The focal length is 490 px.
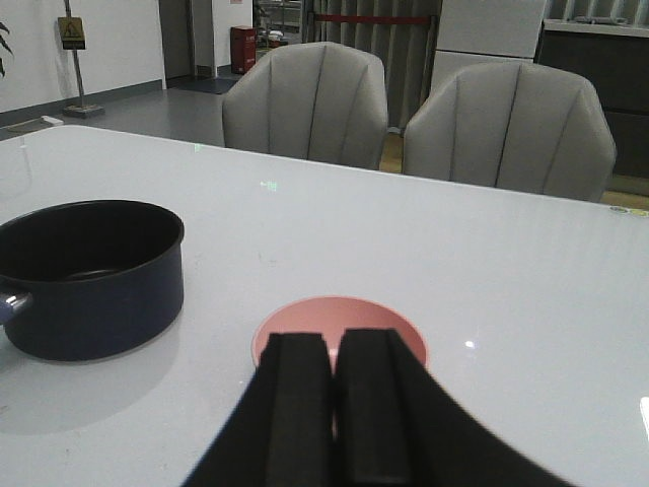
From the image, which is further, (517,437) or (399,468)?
(517,437)

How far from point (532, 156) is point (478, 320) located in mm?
730

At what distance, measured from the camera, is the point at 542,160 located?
111.6cm

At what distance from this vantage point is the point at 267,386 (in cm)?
9.1

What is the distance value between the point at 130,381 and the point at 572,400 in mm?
370

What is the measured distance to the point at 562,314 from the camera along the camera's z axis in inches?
20.98

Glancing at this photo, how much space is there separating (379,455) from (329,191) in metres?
0.76

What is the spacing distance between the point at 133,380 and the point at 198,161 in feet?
1.98

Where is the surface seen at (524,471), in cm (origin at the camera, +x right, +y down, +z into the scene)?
(2.6, 3.2, 6.6)

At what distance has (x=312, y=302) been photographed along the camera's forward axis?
43.0cm

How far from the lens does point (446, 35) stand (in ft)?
7.88

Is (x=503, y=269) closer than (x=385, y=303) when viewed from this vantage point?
No

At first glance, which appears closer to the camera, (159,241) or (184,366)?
(184,366)

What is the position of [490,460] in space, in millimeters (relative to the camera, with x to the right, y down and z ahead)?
(22, 31, 69)

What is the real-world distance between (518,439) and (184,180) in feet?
2.20

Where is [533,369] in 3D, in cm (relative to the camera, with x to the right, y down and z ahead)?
(18.6, 12.4, 45.2)

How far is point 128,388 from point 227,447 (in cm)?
38.2

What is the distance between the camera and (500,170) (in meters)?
1.18

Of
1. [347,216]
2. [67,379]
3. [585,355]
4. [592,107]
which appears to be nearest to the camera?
[67,379]

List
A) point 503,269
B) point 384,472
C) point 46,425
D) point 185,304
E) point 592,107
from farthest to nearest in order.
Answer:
point 592,107
point 503,269
point 185,304
point 46,425
point 384,472

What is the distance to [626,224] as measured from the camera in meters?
0.75

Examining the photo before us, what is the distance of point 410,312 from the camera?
1.723 feet

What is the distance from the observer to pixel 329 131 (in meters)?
1.30
